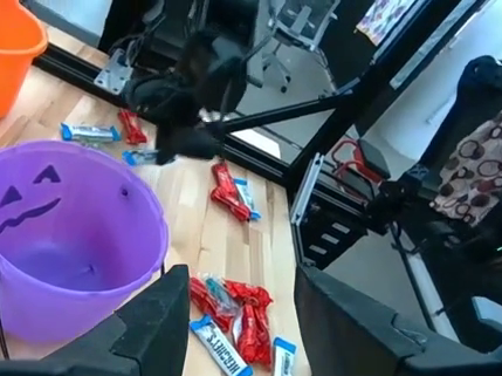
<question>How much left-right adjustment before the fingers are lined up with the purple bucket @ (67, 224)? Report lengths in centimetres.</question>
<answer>left: 17.8</answer>
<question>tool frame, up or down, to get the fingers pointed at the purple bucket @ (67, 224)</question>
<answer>down</answer>
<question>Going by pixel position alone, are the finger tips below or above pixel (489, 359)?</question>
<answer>above</answer>
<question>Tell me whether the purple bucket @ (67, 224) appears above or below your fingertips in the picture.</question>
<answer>above</answer>
